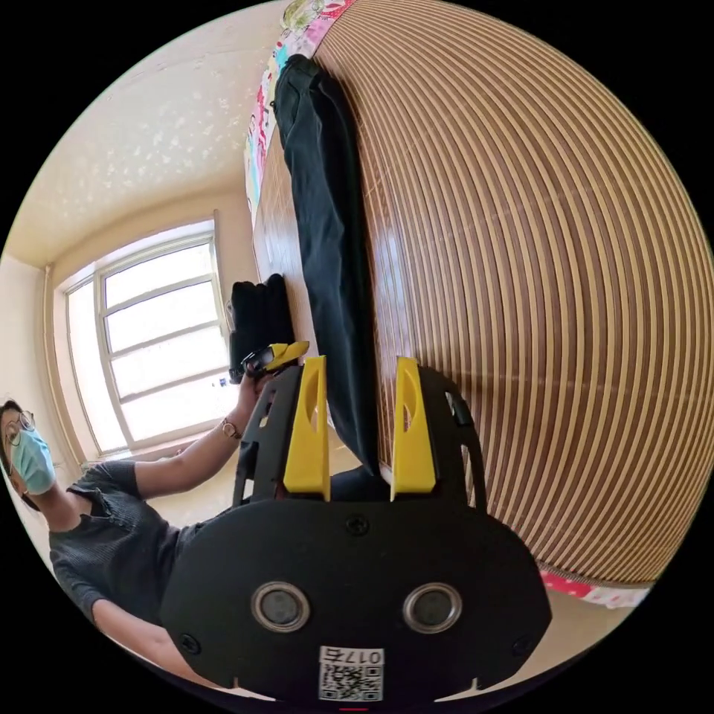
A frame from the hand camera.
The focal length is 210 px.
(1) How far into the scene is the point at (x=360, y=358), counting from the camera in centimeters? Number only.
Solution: 19.2
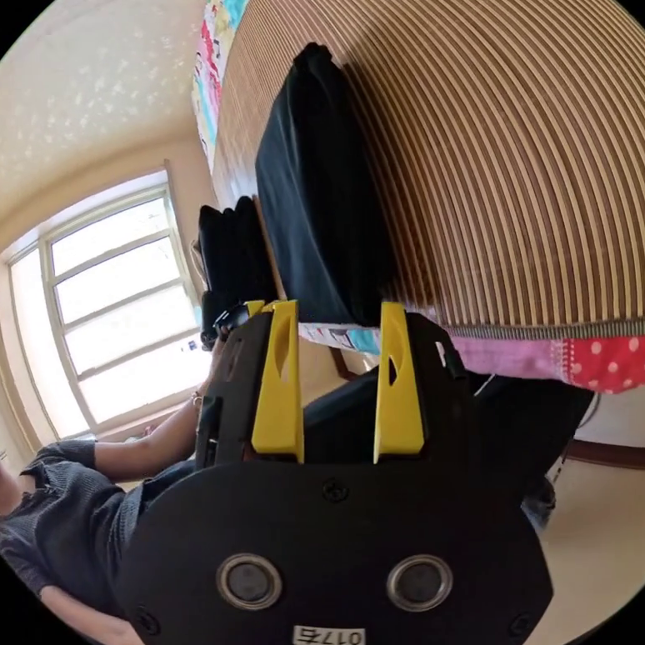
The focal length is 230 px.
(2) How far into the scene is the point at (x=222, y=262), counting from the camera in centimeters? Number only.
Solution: 50.9
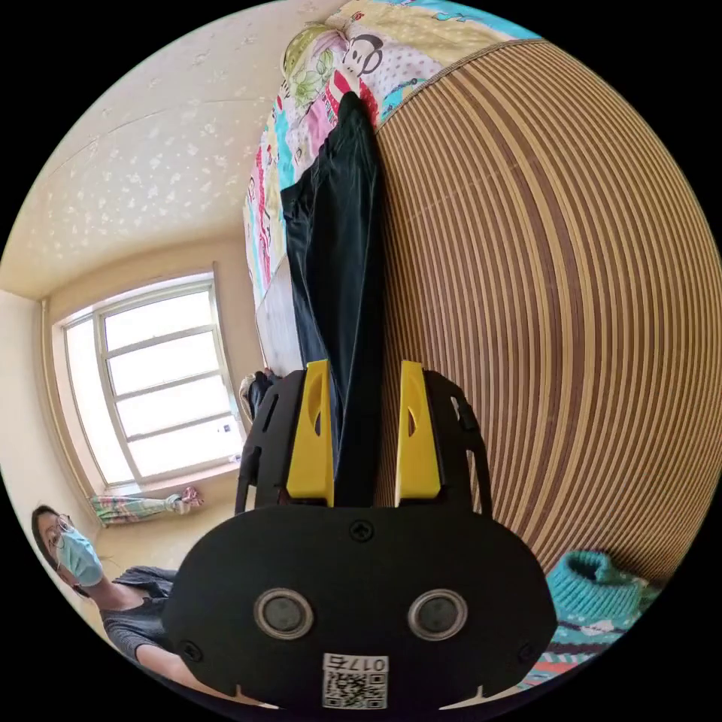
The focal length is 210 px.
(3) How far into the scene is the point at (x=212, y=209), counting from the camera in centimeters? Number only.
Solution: 86.9
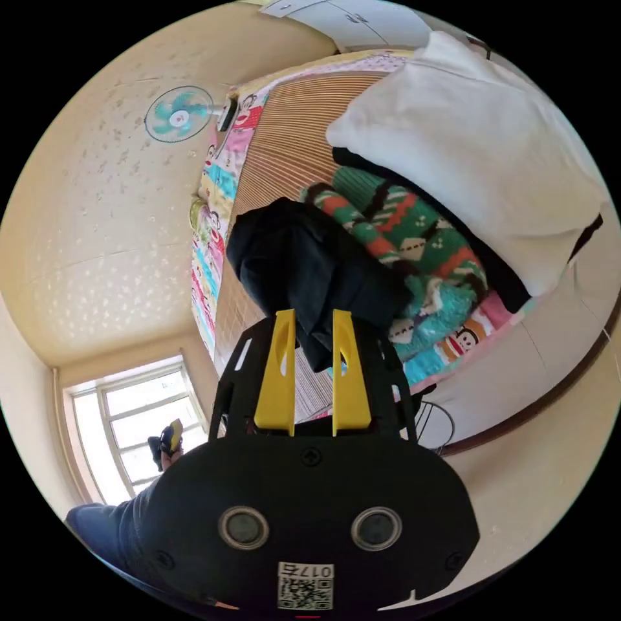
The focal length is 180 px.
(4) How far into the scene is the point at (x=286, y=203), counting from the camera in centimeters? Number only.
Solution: 21.7
